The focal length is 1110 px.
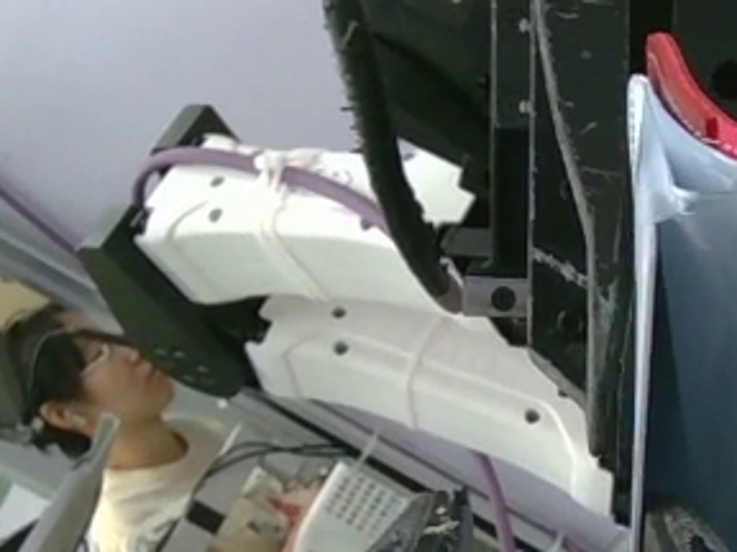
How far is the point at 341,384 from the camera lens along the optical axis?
1.824 ft

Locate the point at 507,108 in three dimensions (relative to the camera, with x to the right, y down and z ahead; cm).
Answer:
(3.0, -3.5, 23.6)

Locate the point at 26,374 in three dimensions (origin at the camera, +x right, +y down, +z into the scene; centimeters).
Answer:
(-24.4, 7.4, 86.8)

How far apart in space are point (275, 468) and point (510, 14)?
70.7 centimetres

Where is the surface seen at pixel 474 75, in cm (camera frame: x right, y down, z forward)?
(3.2, -5.8, 32.6)

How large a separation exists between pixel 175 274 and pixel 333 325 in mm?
77

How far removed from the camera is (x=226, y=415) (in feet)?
2.91

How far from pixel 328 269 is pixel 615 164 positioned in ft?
0.85

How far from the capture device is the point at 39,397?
87.5 centimetres

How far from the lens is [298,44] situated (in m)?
0.80

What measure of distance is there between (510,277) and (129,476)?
2.188ft

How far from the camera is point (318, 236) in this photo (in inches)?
17.94

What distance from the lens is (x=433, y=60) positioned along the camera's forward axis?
32.9 centimetres

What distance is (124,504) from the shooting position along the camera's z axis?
2.861ft

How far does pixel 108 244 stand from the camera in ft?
1.68

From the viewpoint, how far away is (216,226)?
489 mm

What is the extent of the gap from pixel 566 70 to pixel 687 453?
0.10 meters
